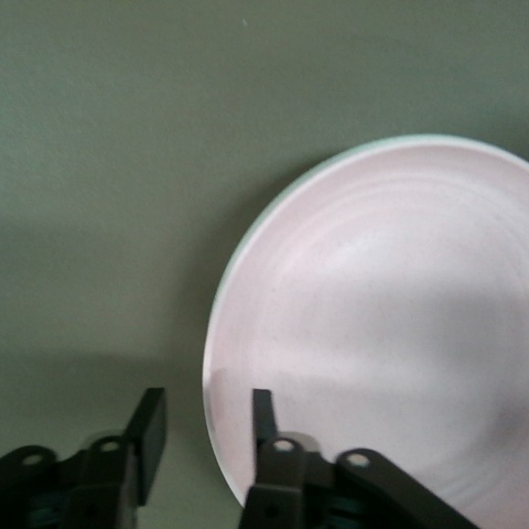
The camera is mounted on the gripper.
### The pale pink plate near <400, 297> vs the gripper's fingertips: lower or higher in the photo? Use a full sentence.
In the photo, the pale pink plate near <400, 297> appears higher than the gripper's fingertips.

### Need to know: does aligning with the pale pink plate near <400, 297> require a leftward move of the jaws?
No.

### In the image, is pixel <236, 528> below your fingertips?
Yes.

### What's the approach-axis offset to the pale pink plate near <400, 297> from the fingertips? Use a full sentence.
The approach-axis offset between the TCP and the pale pink plate near <400, 297> is 4.4cm.

